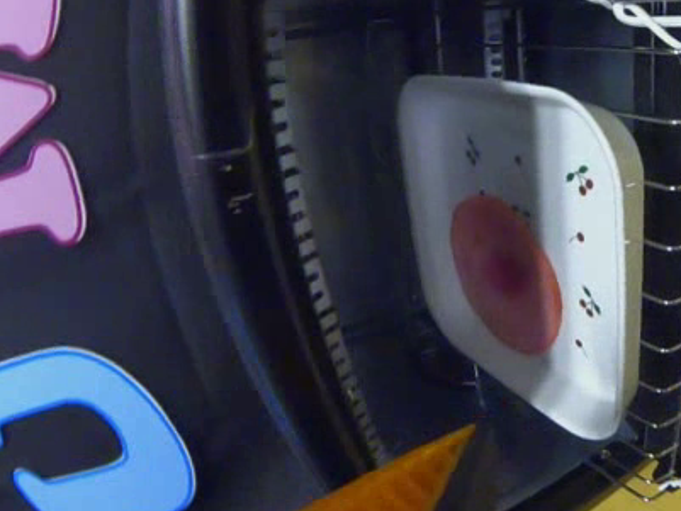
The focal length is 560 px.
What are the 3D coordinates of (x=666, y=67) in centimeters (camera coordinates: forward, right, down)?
(14.9, 10.2, -7.2)

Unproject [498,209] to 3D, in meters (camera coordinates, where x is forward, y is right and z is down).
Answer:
(0.233, 0.068, -0.023)

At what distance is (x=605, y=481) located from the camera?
0.232 metres

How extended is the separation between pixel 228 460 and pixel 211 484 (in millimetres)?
56

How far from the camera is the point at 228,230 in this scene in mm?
140

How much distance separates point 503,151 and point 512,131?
0.042 feet

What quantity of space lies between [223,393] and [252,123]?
0.643 metres

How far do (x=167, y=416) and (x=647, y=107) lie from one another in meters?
0.701

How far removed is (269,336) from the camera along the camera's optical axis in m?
0.153

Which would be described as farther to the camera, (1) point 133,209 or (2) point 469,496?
(1) point 133,209

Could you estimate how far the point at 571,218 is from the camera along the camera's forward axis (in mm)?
192

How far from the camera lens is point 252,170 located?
0.136m

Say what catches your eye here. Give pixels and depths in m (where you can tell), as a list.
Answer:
- wire rack (671, 253)
- white square plate (525, 247): 0.225 m

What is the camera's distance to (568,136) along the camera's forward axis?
176 millimetres

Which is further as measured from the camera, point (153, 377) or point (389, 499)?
point (153, 377)

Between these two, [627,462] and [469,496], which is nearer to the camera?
[469,496]

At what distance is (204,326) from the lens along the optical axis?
2.256 ft

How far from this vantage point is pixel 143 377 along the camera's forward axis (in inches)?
26.38
